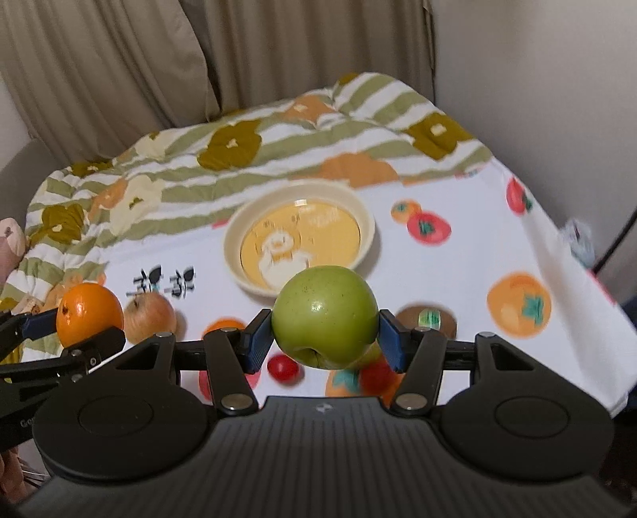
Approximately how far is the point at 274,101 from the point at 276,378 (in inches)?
52.08

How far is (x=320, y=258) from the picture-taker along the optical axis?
1.211ft

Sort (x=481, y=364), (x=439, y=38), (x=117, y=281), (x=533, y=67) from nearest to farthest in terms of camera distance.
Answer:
(x=481, y=364) → (x=117, y=281) → (x=533, y=67) → (x=439, y=38)

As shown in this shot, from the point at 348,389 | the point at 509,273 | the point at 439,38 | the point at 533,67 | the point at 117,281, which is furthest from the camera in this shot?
the point at 439,38

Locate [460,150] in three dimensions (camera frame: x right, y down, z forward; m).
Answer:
(0.381, -0.262, 0.727)

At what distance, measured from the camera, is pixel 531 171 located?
0.80m

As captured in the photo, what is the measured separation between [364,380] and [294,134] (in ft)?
2.61

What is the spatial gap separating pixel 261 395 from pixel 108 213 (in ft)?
3.24

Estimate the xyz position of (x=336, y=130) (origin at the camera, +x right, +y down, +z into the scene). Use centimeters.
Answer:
(4.5, -35.4, 87.0)

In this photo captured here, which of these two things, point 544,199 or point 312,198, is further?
point 544,199

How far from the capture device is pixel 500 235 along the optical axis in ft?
1.15

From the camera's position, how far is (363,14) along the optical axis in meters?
1.03

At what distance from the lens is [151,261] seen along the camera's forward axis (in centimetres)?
42.7

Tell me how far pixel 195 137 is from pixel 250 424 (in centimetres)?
123.0

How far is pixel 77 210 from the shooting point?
35.18 inches

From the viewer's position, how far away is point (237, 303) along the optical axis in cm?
35.0

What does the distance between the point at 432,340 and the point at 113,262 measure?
1.797ft

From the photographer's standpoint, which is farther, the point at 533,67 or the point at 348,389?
the point at 533,67

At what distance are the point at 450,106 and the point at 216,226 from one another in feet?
4.03

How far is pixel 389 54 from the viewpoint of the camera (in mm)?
1193

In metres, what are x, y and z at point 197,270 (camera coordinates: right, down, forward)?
(-0.177, 0.036, 0.397)

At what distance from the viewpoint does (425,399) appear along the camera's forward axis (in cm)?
5.6

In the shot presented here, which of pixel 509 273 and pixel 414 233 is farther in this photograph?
pixel 414 233
